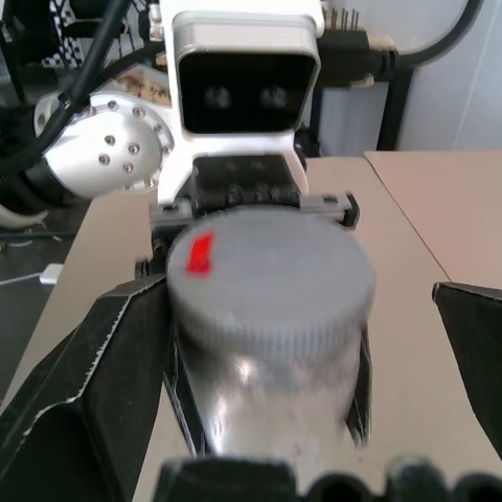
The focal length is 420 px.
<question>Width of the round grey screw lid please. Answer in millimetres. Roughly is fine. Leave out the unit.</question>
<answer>44</answer>
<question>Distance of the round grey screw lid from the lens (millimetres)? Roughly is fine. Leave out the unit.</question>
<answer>86</answer>
